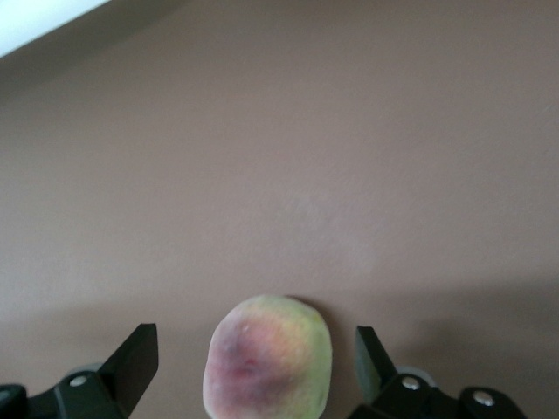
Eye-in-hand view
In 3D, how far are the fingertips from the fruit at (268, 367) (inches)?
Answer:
About 0.7 in.
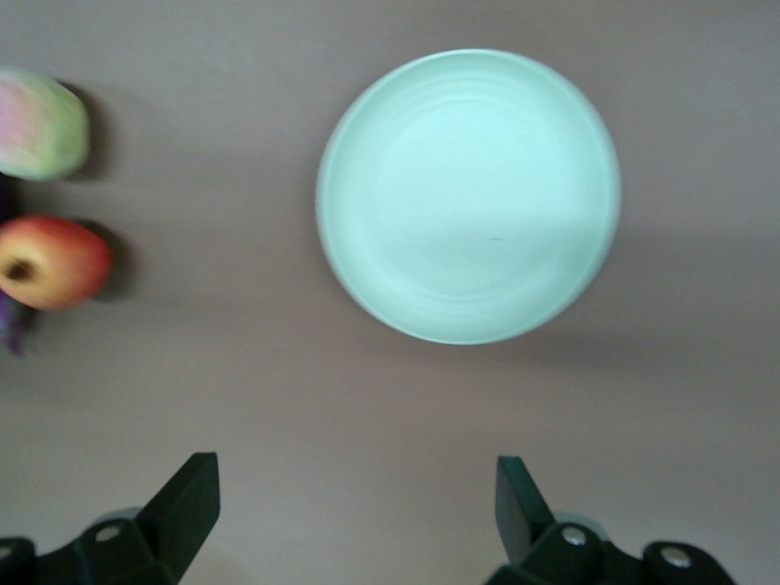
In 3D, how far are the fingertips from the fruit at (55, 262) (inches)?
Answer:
About 13.3 in.
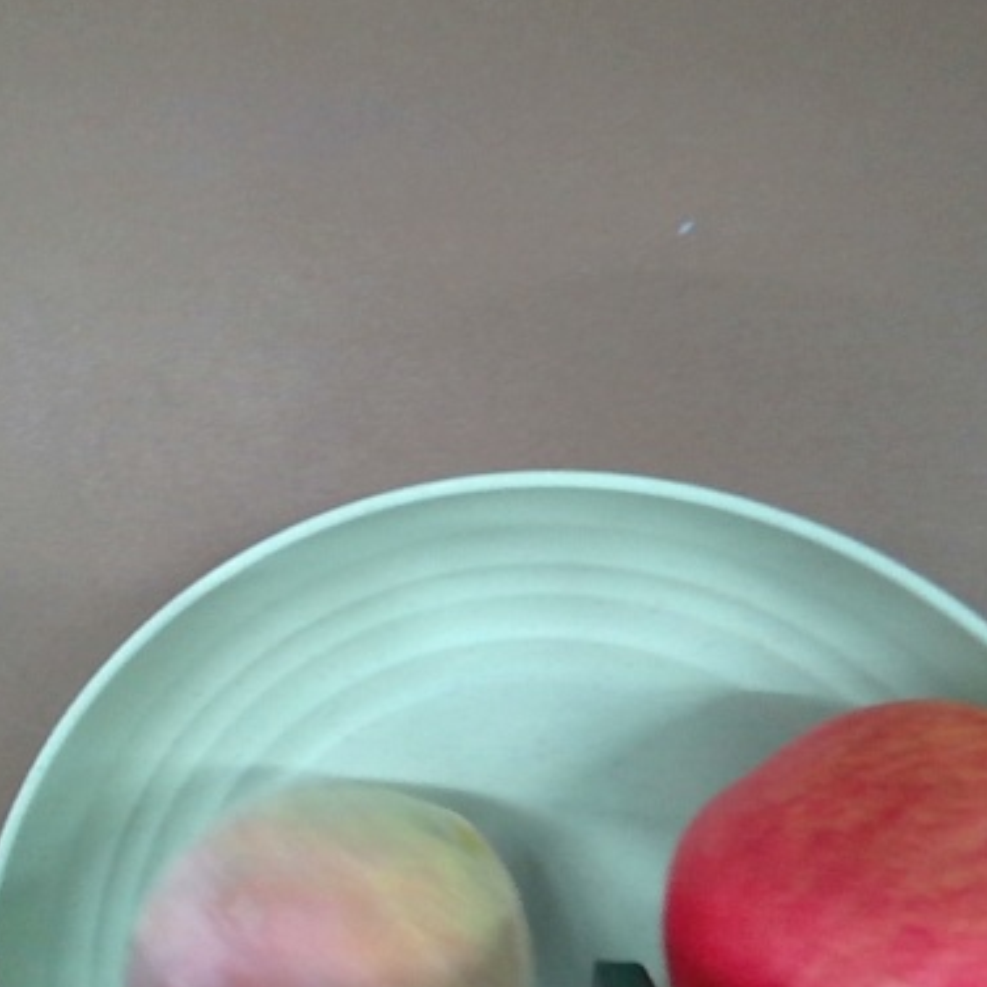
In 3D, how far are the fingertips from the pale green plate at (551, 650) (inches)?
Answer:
About 3.1 in.
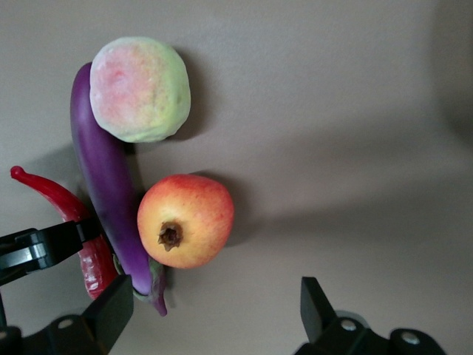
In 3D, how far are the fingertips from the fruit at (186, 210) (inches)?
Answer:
About 2.5 in.
